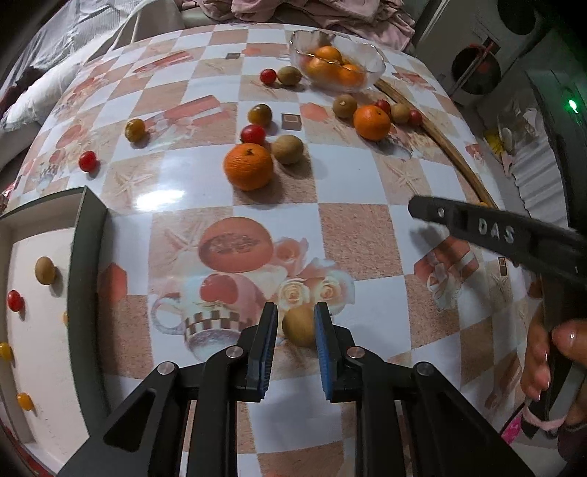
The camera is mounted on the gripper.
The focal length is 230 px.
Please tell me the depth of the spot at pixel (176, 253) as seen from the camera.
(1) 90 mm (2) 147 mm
2
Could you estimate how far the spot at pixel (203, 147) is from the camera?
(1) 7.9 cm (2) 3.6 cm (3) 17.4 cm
3
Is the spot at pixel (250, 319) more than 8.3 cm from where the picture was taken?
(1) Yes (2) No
1
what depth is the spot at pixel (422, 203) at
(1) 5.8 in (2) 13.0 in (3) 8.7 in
1
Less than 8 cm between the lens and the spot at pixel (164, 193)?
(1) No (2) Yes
1
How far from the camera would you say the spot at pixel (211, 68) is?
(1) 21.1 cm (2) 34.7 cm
1
